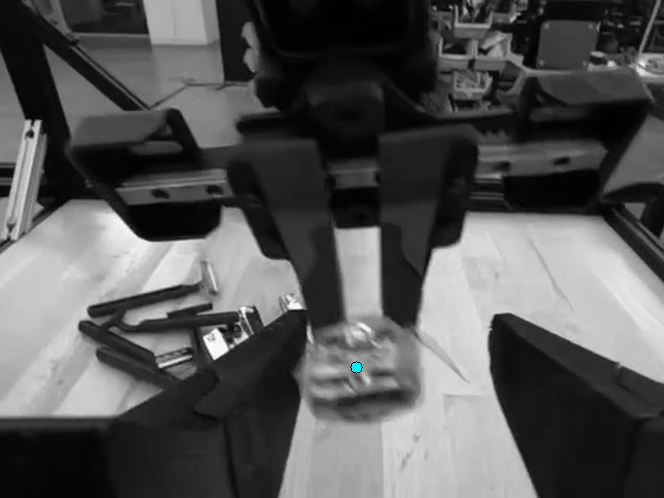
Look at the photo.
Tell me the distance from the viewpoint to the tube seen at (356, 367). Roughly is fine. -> 4 inches
